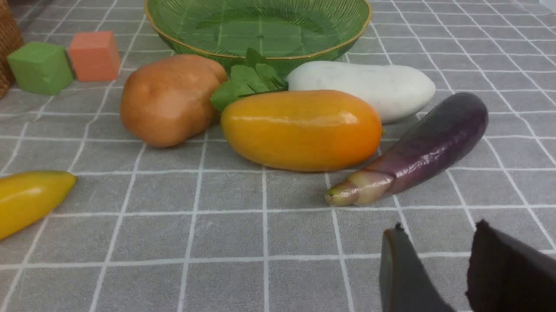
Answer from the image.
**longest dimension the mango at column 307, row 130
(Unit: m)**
~0.113m.

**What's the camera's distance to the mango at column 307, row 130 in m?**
~0.267m.

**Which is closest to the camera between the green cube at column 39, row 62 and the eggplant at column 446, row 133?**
The eggplant.

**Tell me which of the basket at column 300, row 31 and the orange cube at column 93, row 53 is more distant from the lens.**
The basket.

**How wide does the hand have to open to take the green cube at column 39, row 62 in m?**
~0.050m.

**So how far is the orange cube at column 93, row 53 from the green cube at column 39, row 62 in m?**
~0.045m.

